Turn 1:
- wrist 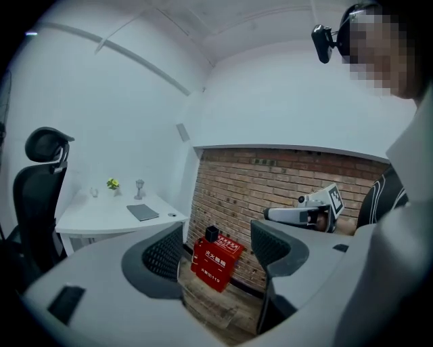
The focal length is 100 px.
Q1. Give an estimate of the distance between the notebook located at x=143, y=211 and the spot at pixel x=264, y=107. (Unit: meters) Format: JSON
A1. {"answer_m": 1.242}

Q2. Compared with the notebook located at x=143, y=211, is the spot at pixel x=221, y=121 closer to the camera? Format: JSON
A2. {"answer": false}

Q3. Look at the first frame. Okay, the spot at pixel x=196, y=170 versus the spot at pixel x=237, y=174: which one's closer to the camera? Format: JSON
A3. {"answer": "spot at pixel x=237, y=174"}

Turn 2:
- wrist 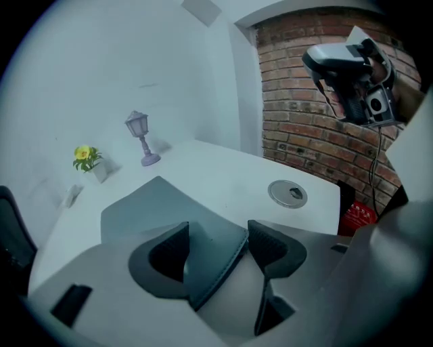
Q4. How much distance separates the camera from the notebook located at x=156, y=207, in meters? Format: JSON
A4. {"answer_m": 0.139}

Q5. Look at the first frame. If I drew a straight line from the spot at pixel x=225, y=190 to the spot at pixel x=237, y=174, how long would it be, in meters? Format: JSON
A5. {"answer_m": 0.210}

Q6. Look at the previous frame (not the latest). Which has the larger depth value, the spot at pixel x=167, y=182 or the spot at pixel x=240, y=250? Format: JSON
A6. {"answer": "spot at pixel x=167, y=182"}

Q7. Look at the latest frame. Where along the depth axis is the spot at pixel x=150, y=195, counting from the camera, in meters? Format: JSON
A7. {"answer_m": 0.164}

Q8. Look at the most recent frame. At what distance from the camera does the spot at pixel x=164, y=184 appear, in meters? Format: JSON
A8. {"answer_m": 0.185}

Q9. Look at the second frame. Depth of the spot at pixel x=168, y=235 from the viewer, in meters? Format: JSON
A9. {"answer_m": 0.061}

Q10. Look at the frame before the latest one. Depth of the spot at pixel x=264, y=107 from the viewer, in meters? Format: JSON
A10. {"answer_m": 0.747}

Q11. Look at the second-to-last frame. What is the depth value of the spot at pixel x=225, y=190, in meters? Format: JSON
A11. {"answer_m": 1.013}

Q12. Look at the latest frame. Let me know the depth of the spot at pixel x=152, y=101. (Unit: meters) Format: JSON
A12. {"answer_m": 0.348}

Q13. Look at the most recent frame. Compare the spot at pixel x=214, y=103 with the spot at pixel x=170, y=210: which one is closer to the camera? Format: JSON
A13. {"answer": "spot at pixel x=170, y=210"}

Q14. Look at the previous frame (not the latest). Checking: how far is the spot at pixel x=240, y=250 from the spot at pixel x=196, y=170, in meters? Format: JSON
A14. {"answer_m": 1.001}

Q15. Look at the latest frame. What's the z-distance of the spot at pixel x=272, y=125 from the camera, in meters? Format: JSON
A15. {"answer_m": 0.531}

